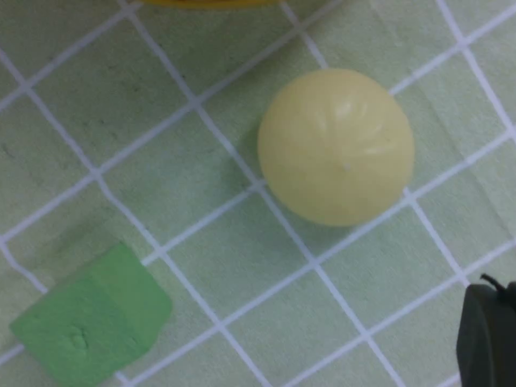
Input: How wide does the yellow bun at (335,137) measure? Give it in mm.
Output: About 52 millimetres
